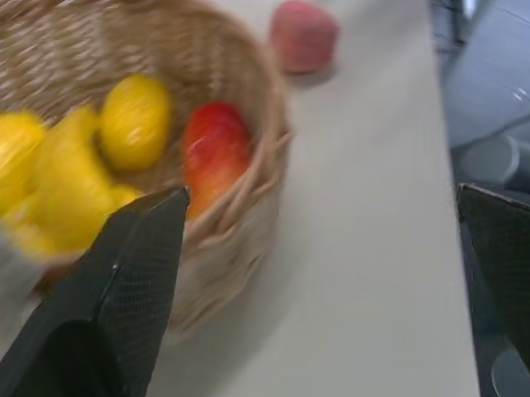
What's the actual width across the yellow lemon-like fruit @ <137, 108>? Round it. Don't use digits. Four centimetres.
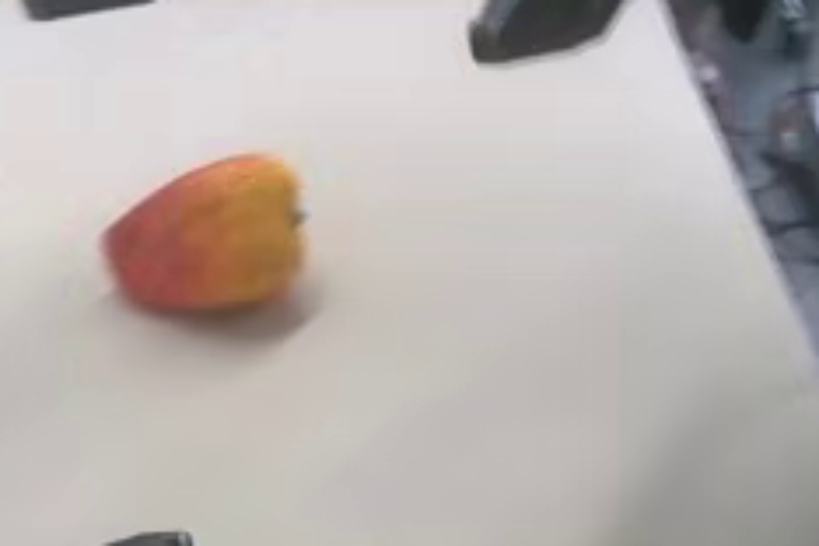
What's the actual width across the red-and-yellow fruit @ <215, 239>? Round it. Don't use digits. Five centimetres.
